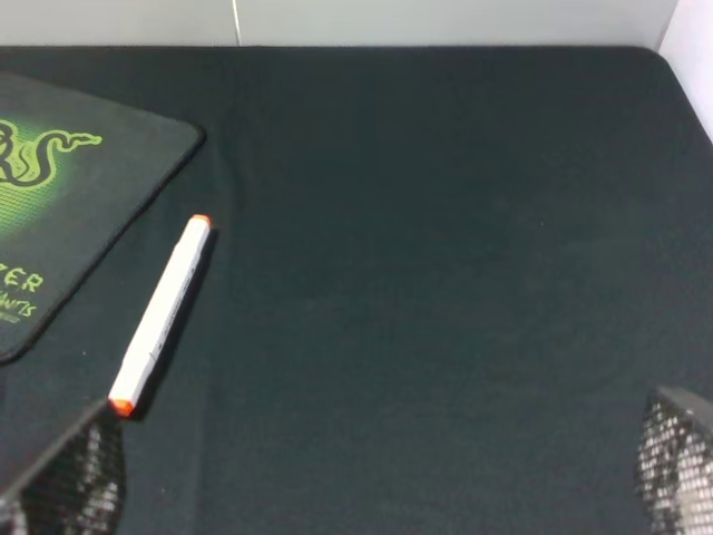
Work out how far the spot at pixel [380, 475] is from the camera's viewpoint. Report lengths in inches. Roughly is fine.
14 inches

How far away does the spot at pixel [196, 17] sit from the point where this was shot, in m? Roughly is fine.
0.62 meters

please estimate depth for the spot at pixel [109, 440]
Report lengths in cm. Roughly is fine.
12 centimeters

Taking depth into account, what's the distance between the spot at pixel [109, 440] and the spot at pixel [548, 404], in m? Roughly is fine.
0.32 meters

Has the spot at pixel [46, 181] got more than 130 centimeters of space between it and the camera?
no

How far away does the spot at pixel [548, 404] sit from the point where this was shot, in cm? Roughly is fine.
39 centimeters

